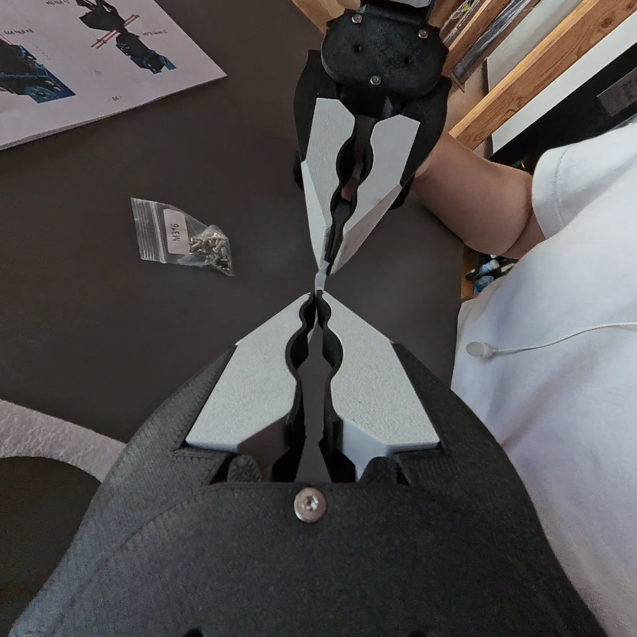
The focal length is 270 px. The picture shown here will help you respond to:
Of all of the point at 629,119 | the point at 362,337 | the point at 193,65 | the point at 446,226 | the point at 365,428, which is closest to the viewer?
the point at 365,428

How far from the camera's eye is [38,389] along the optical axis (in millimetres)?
115

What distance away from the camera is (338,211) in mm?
253

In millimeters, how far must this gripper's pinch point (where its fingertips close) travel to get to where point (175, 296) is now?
83

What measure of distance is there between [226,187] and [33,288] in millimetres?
128

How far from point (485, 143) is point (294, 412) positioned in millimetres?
5612

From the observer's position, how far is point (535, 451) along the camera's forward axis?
18.3 centimetres

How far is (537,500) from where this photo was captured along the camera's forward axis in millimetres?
171

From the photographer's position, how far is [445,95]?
0.159 metres

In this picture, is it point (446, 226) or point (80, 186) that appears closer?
point (80, 186)

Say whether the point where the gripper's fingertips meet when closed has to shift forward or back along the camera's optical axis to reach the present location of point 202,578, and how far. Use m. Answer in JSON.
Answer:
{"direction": "back", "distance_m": 0.111}

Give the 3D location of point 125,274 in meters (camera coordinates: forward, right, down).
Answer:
(0.146, -0.105, -0.024)

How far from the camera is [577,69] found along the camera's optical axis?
3326mm

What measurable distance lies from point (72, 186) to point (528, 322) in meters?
0.331

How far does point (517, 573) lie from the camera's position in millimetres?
42

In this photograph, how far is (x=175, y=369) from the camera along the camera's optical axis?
0.471 feet

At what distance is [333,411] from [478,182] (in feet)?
1.166

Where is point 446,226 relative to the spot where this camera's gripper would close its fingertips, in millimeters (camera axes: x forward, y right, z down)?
(206, 172, -109)

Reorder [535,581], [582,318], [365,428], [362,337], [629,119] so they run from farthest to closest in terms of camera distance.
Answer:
[629,119] > [582,318] > [362,337] > [365,428] > [535,581]

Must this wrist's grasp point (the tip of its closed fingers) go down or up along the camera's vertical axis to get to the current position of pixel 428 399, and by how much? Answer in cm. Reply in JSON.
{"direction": "down", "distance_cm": 3.7}

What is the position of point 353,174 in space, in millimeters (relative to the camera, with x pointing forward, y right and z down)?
(208, 27, -112)

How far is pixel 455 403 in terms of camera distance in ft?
0.242

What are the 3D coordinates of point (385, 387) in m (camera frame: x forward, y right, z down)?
(0.079, 0.020, 0.020)

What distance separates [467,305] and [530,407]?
13.7 centimetres

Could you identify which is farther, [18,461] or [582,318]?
[582,318]

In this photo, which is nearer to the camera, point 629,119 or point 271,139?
point 271,139

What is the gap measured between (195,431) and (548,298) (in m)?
0.271
